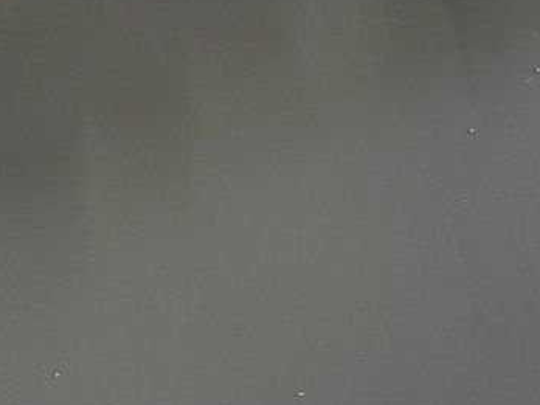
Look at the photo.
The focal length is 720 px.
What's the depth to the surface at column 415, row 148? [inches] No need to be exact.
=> 15 in
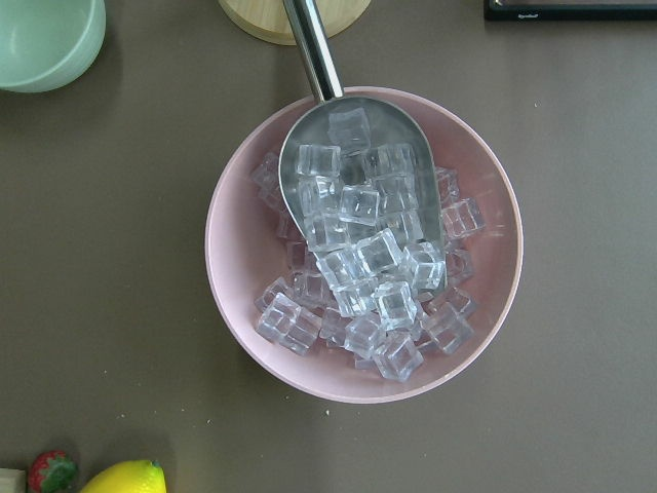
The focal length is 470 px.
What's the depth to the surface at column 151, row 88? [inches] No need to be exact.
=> 16 in
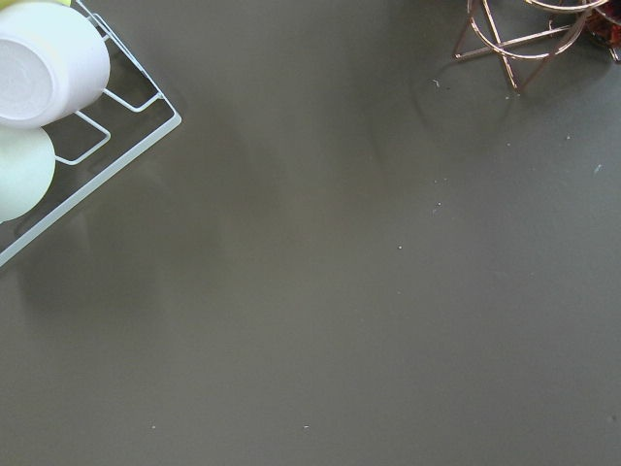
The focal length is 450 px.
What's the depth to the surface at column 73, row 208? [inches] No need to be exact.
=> 16 in
